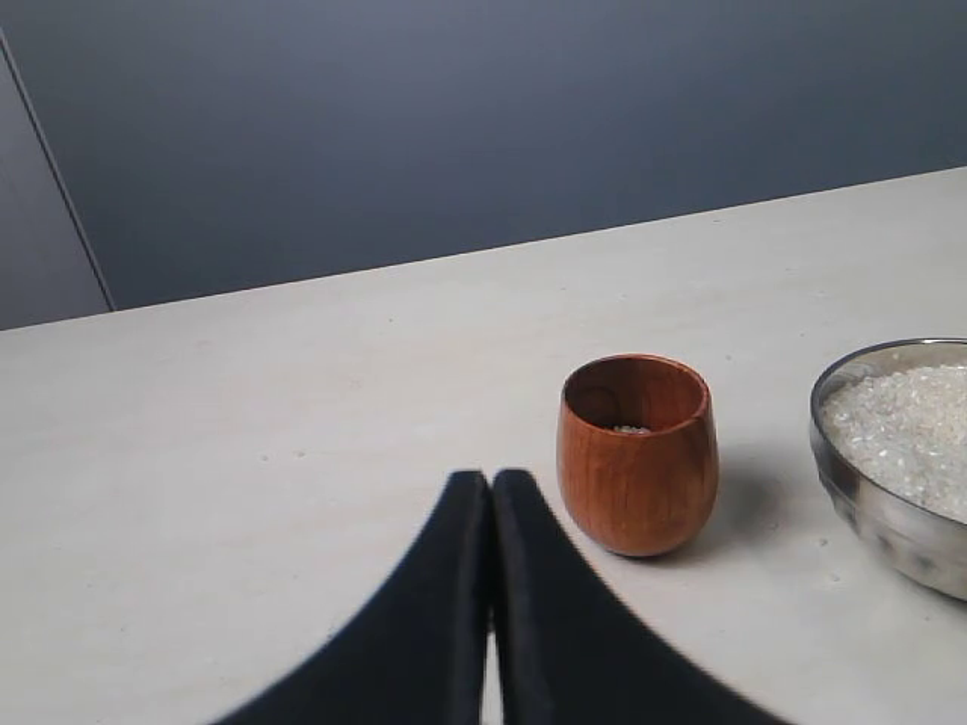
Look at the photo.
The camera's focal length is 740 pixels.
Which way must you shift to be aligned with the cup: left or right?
right
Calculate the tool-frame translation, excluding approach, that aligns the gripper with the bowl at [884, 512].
right 15.5 cm and down 9.8 cm
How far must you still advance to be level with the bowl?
around 14.9 cm
